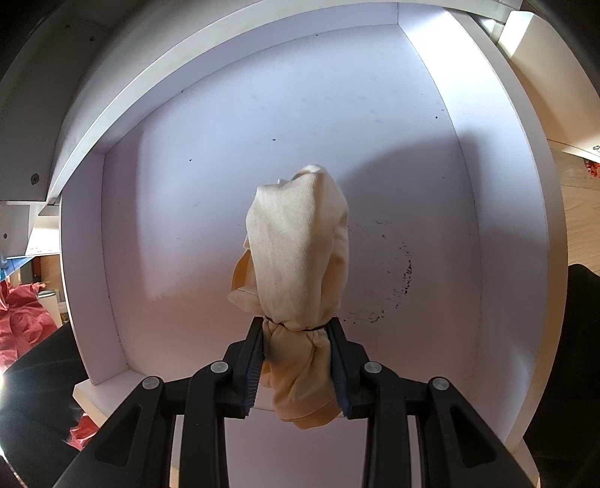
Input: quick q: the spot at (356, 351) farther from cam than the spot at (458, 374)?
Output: no
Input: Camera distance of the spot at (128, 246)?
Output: 241 mm
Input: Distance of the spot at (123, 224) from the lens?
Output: 244 mm
